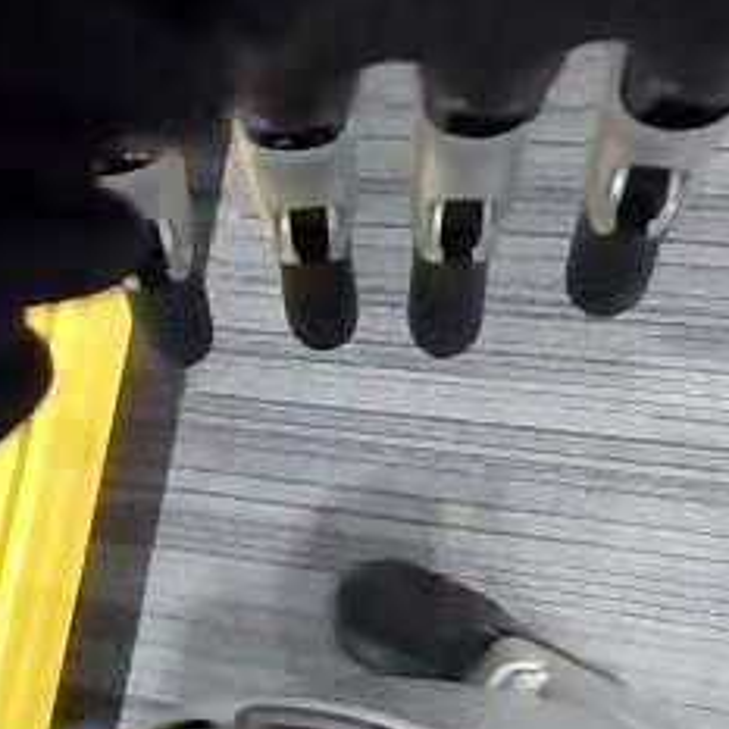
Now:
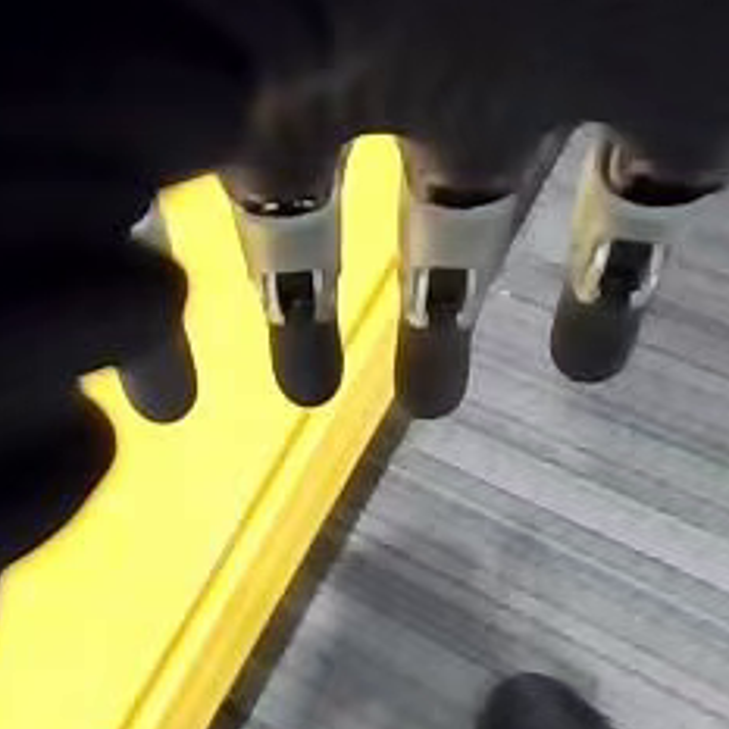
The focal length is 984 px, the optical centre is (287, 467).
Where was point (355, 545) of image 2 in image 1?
[169, 500]
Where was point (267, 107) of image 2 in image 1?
on the gripper
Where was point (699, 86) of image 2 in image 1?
on the gripper
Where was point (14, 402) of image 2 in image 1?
on the gripper
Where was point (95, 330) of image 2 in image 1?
on the gripper
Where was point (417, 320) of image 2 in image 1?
on the gripper
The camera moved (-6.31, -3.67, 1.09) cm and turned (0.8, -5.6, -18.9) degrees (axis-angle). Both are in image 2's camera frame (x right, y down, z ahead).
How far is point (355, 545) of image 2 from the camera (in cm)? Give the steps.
In image 1: (169, 500)
Lens distortion: small
Corrected for the turn = (169, 500) rotated by (-0.8, 5.6, 18.9) degrees = (257, 489)
Parallax in x = 257 - 355 = -98 px
Pixels from centre = 257 - 287 = -30 px
Depth = (focal length × move right - pixels from centre × move ahead) / parallax = (984 × (-6.31) - (-30) × 1.09) / (-98) = (-6209.04 - (-32.7)) / (-98) = -6176.34 / (-98) = 63.0 cm
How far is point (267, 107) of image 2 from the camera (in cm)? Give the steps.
In image 1: it moves with the camera, so can't triangulate
Depth ≈ 8.2 cm
